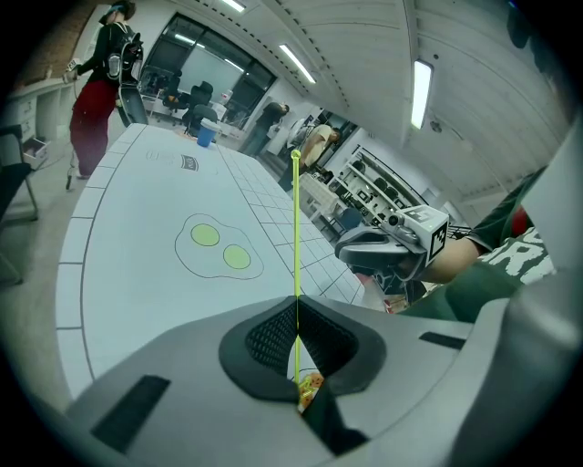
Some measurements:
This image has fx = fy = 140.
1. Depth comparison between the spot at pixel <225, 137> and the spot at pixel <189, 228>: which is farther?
the spot at pixel <225, 137>
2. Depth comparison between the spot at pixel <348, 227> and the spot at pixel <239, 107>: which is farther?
the spot at pixel <239, 107>
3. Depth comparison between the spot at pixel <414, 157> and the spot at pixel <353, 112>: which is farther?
the spot at pixel <353, 112>
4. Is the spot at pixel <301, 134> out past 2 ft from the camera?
yes
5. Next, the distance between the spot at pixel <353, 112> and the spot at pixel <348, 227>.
about 10.7 ft
